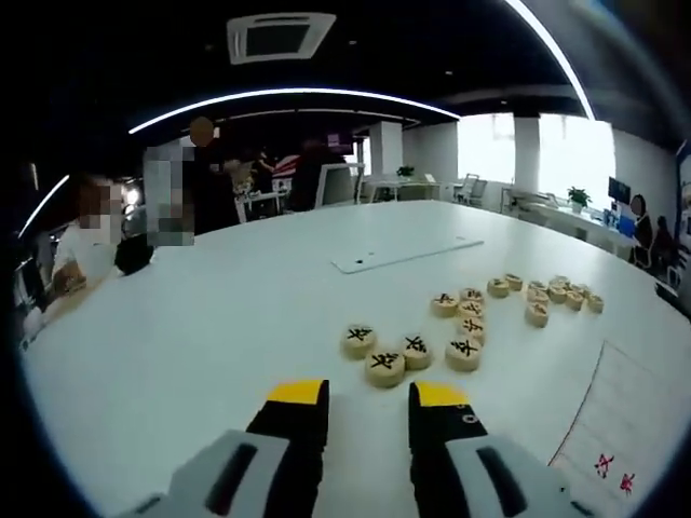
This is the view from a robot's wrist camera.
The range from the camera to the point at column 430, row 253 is 35 centimeters.
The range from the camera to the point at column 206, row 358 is 15 centimeters.
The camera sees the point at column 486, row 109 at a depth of 346 centimeters.
